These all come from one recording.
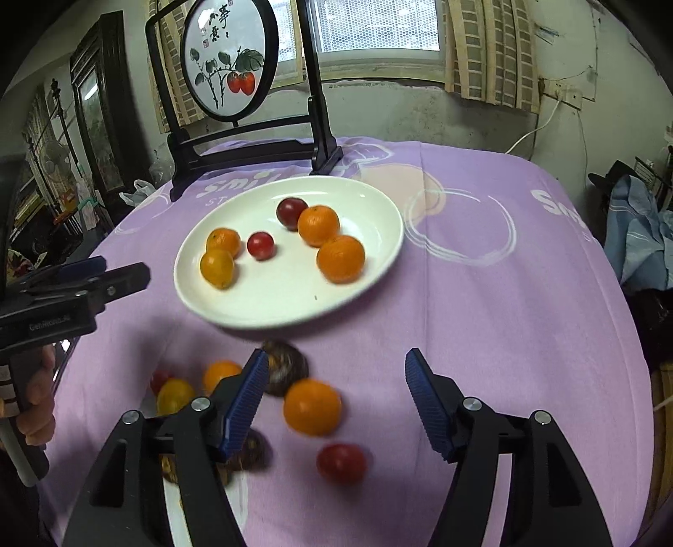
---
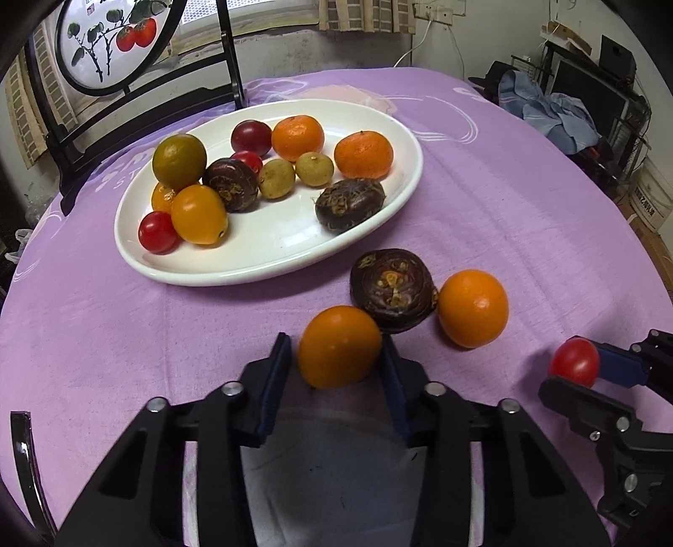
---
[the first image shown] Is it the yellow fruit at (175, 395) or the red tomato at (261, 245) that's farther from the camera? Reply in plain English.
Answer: Between the red tomato at (261, 245) and the yellow fruit at (175, 395), the one that lies farther from the camera is the red tomato.
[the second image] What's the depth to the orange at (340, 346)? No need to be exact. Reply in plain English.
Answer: The orange at (340, 346) lies at roughly 10 cm from the camera.
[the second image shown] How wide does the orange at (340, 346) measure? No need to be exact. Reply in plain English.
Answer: The real-world width of the orange at (340, 346) is close to 4 cm.
